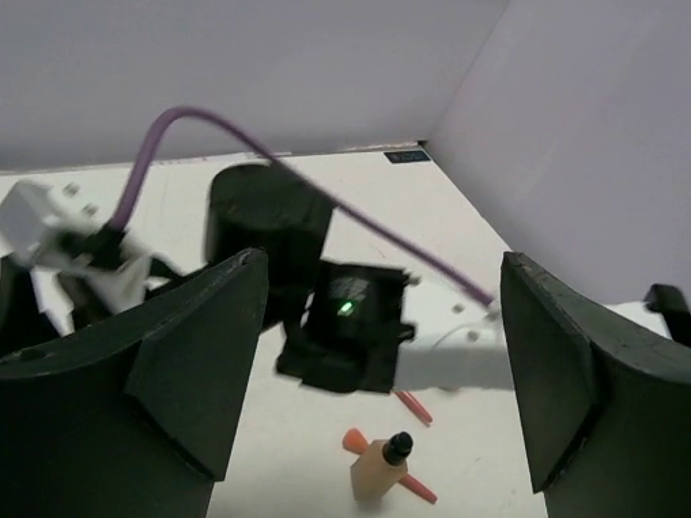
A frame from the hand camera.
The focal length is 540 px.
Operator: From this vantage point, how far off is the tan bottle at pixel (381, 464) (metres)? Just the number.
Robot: 0.505
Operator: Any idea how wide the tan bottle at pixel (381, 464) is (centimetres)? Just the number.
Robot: 4.1
